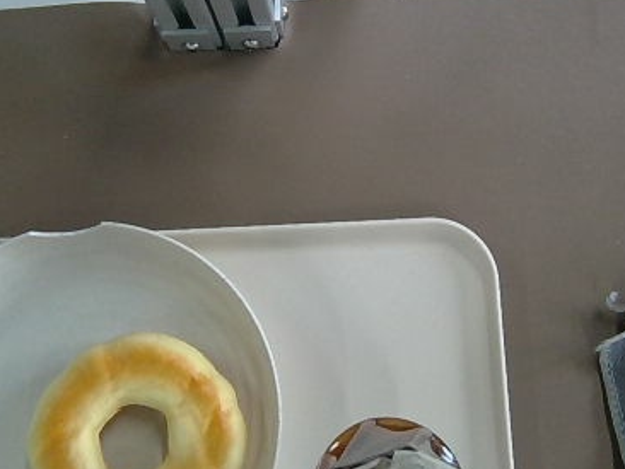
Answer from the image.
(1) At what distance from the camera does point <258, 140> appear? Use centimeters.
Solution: 44.0 cm
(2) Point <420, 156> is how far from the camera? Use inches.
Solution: 17.0 in
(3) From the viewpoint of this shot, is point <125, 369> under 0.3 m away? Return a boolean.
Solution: false
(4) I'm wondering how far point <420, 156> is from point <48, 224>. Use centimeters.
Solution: 20.7 cm
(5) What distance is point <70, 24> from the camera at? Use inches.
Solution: 18.1 in
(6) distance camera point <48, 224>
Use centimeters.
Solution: 44.0 cm
